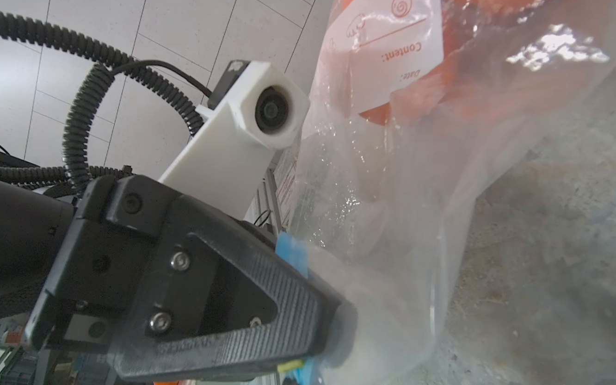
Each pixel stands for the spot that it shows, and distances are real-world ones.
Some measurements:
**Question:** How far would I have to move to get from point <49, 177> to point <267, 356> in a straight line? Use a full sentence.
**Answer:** distance from point <49, 177> to point <267, 356> is roughly 17.8 cm

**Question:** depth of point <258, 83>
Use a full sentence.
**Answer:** The depth of point <258, 83> is 15.5 cm.

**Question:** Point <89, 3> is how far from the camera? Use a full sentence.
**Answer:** Point <89, 3> sits 51.9 cm from the camera.

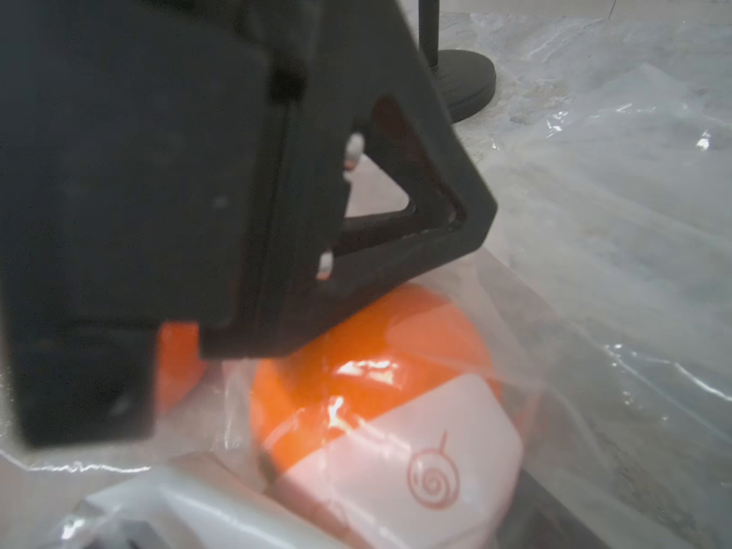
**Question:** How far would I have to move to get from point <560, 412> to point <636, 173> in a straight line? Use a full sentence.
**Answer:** distance from point <560, 412> to point <636, 173> is roughly 16.2 cm

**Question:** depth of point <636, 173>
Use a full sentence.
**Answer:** The depth of point <636, 173> is 20.6 cm.

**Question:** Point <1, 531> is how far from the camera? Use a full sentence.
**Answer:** Point <1, 531> sits 13.4 cm from the camera.

